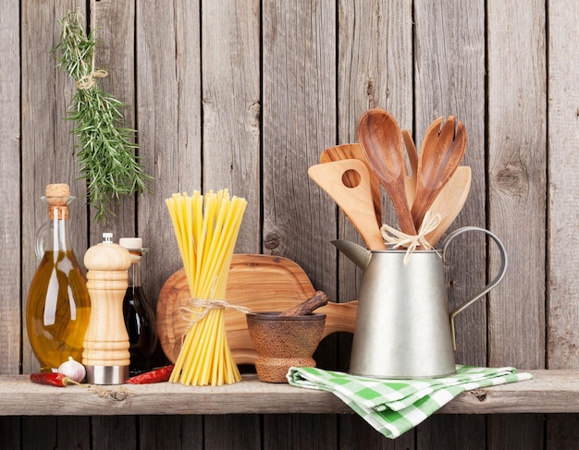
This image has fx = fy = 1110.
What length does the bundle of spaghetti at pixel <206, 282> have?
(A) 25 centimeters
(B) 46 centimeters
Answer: (A) 25 centimeters
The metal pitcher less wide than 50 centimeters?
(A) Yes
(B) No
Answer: (A) Yes
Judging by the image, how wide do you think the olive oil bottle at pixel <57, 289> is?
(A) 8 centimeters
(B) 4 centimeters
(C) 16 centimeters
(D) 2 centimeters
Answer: (A) 8 centimeters
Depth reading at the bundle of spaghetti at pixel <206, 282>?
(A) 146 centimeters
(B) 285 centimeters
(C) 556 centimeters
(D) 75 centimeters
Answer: (A) 146 centimeters
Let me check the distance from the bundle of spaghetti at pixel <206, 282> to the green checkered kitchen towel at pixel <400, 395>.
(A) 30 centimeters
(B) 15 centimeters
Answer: (A) 30 centimeters
